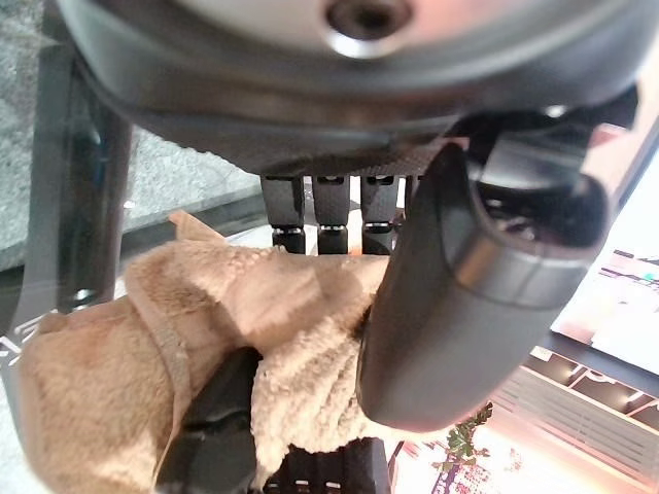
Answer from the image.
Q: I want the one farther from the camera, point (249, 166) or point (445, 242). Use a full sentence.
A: Of point (249, 166) and point (445, 242), the more remote from the camera is point (249, 166).
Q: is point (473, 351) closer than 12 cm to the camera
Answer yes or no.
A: Yes.
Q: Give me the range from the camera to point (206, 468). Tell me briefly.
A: The z-distance from the camera to point (206, 468) is 10.3 cm.
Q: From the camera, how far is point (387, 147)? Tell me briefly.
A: The camera depth at point (387, 147) is 6.1 cm.
